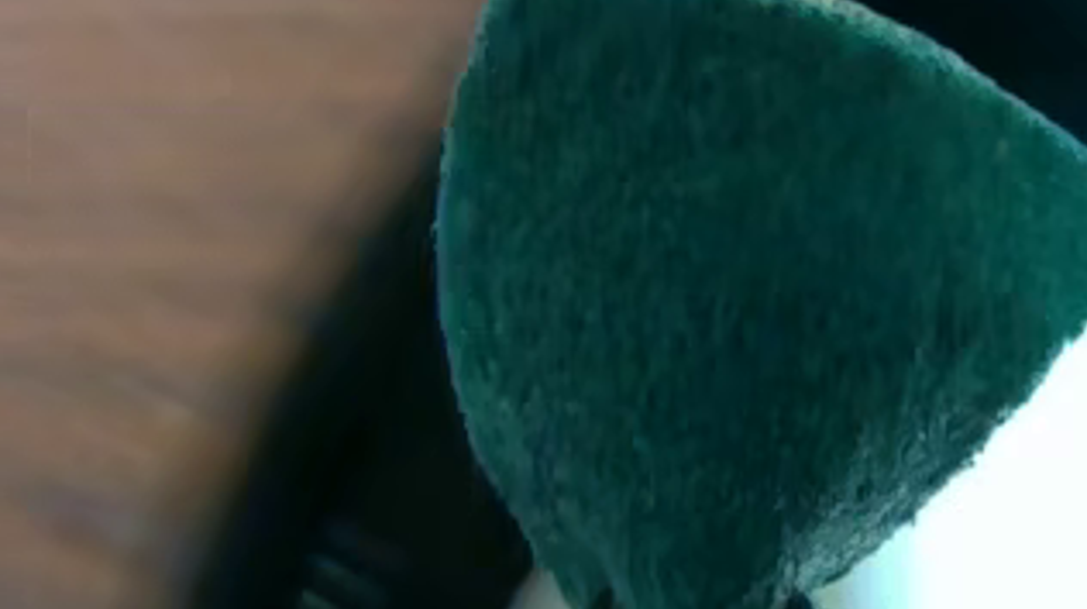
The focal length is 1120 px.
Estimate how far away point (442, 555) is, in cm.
14.3
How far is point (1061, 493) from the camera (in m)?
0.158
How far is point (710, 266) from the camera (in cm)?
8.5
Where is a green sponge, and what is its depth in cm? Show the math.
Position in the image: (782, 246)
Opposite edges: (479, 452), (929, 41)
Span in pixels = √((929 − 479)² + (452 − 41)²) = 609 px
Real span ≈ 4.9 cm
Distance = focal length × real span ÷ span in pixels = 1120 × 4.9 ÷ 609 = 9.0 cm
